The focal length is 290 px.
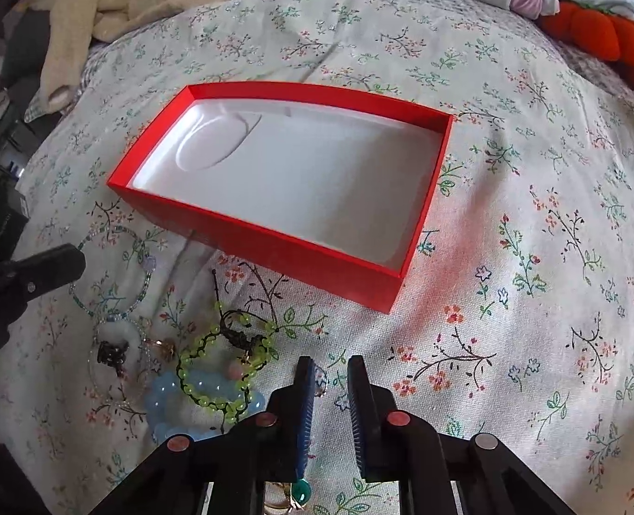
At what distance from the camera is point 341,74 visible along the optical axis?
0.232 meters

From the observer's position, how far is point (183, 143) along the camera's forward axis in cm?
17.2

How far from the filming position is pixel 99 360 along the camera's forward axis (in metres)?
0.139

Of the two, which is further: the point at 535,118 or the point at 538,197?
the point at 535,118

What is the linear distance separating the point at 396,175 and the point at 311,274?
61 millimetres

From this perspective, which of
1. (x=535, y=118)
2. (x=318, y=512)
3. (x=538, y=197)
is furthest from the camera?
(x=535, y=118)

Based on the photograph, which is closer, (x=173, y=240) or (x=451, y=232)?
(x=451, y=232)

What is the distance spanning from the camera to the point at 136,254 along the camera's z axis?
18.1 centimetres

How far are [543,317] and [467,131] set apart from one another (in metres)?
0.147

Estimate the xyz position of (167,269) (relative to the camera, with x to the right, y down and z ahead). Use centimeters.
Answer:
(-10.0, 0.5, 17.4)

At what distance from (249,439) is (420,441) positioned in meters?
0.046

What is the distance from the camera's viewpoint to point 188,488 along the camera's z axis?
0.048 meters

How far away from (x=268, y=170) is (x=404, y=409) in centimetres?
14.0

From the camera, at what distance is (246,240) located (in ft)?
0.414

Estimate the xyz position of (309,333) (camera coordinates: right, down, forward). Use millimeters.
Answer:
(-4, 39, 141)

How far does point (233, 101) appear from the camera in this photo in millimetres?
167

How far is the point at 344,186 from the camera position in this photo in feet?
0.431
